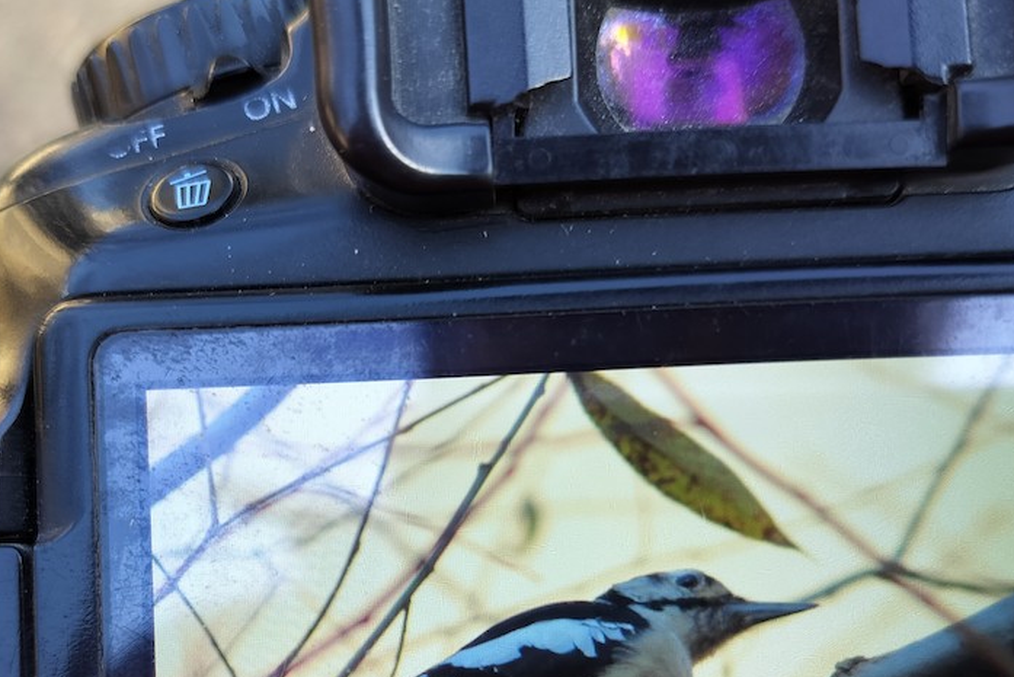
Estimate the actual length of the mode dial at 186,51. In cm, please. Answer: 1.7 cm
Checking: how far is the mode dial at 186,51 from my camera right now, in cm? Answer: 15.2 cm
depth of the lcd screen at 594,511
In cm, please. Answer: 14.3 cm
